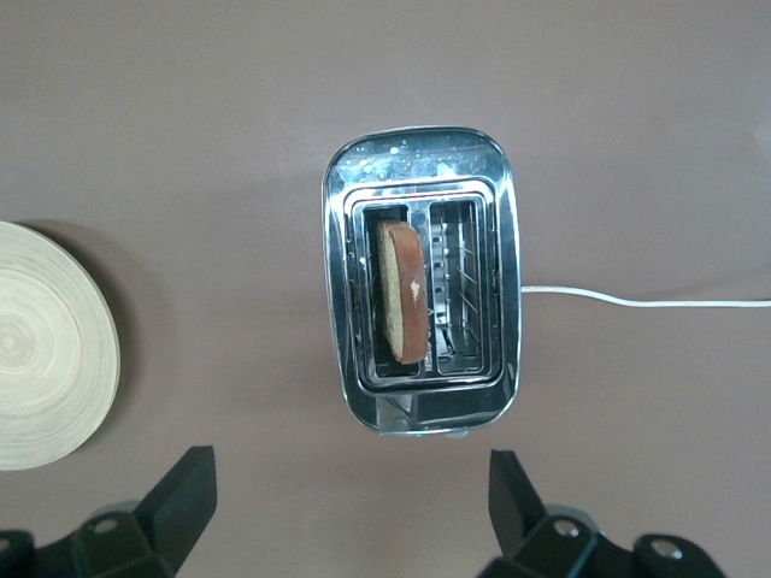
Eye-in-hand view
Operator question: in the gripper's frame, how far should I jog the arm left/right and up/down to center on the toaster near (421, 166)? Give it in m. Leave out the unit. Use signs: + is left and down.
[-0.038, -0.132]
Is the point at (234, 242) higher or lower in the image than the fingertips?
higher
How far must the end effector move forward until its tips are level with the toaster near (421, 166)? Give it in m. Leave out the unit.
0.211
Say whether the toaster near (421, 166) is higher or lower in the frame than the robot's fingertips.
higher
